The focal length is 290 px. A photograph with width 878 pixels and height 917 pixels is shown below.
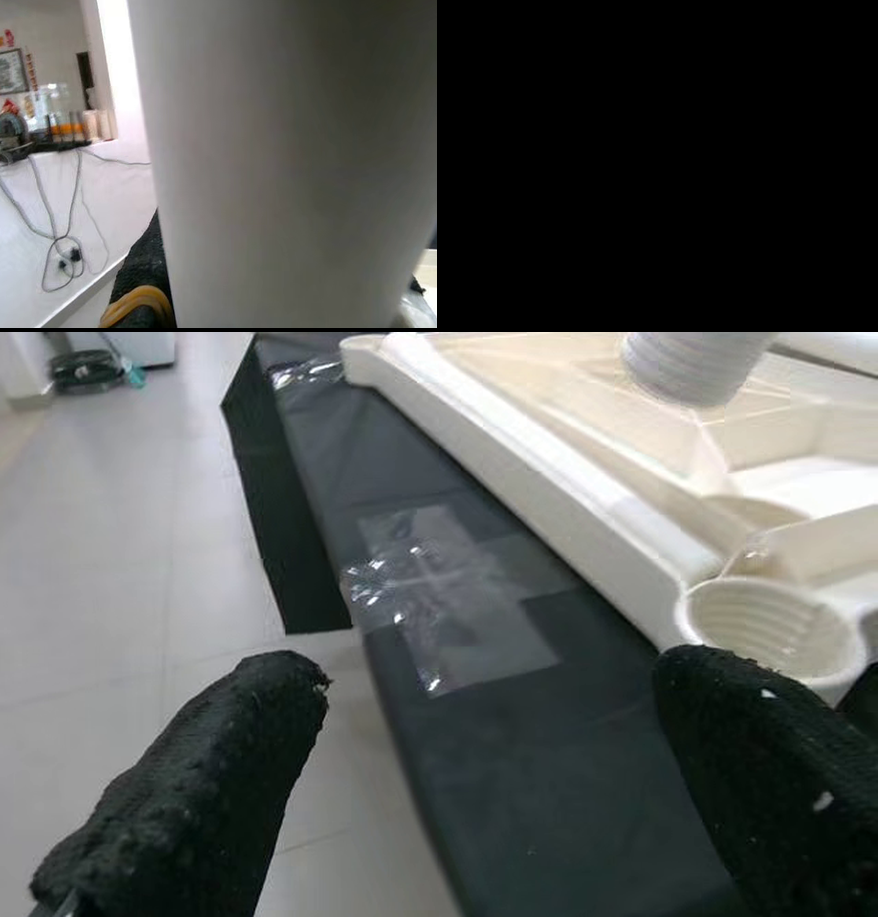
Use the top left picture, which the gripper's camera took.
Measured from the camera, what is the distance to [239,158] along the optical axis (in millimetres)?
46

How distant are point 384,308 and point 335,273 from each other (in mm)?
14

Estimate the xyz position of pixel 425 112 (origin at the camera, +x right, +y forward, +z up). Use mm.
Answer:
(31, 43, 7)

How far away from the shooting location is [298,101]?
42mm

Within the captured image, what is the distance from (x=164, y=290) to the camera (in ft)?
0.200

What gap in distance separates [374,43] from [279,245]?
33 millimetres

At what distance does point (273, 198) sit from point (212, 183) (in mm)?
10

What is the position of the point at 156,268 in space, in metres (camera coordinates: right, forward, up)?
(-0.014, 0.066, -0.024)

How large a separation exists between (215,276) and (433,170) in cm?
4.1

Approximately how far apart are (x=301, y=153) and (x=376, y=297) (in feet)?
0.102

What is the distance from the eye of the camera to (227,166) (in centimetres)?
4.7

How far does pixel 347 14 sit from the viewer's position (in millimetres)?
39

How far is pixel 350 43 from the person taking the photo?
40mm

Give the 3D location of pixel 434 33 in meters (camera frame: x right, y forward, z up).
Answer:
(0.030, 0.040, 0.018)

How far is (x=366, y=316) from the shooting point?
0.053 metres

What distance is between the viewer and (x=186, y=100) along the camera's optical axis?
46 mm

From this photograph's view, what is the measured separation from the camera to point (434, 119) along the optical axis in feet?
0.142

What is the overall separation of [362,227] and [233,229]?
0.021 metres
